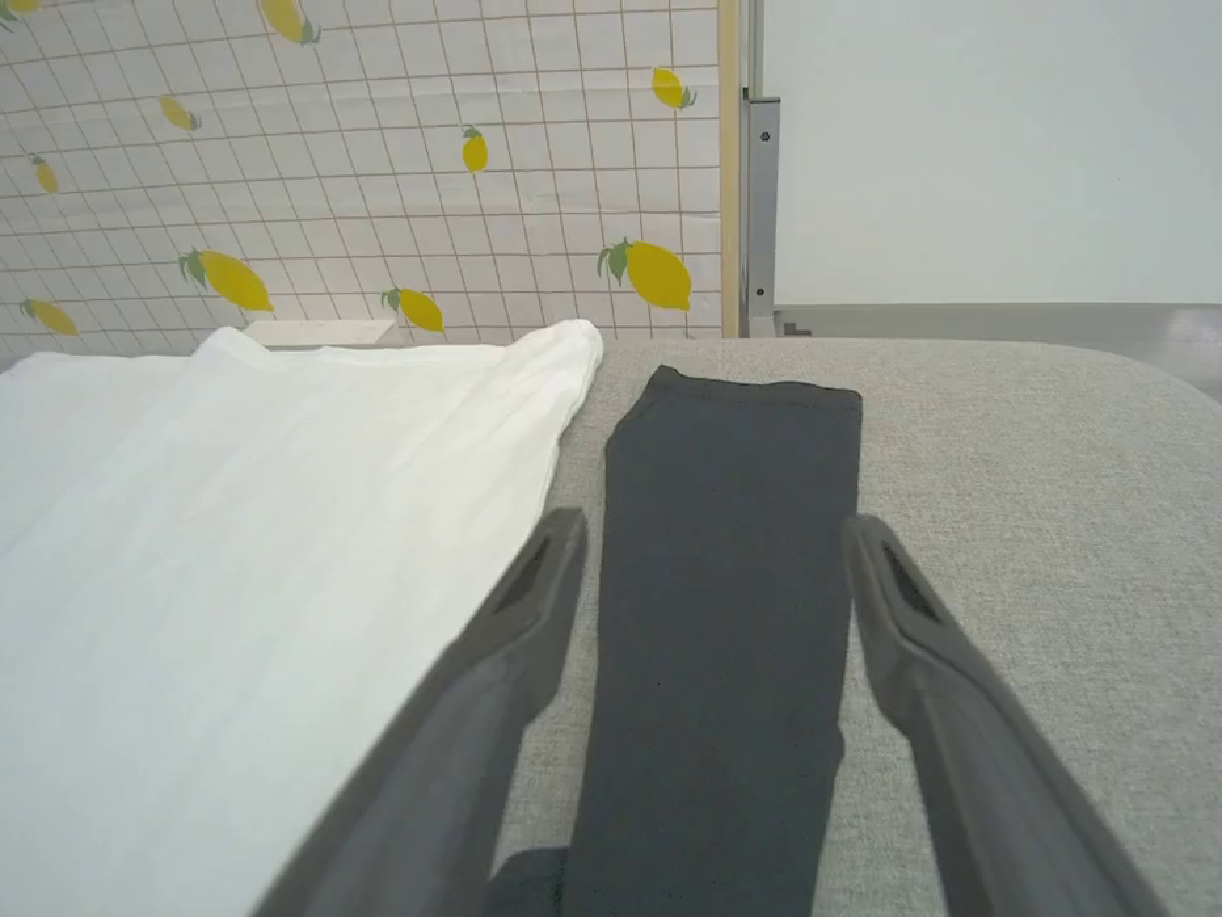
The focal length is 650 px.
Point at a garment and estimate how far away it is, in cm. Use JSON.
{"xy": [733, 454], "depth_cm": 26.9}
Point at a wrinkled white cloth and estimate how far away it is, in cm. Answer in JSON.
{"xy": [185, 546], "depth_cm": 22.8}
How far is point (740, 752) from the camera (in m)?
0.17
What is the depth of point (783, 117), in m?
0.81
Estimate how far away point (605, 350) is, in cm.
35.3
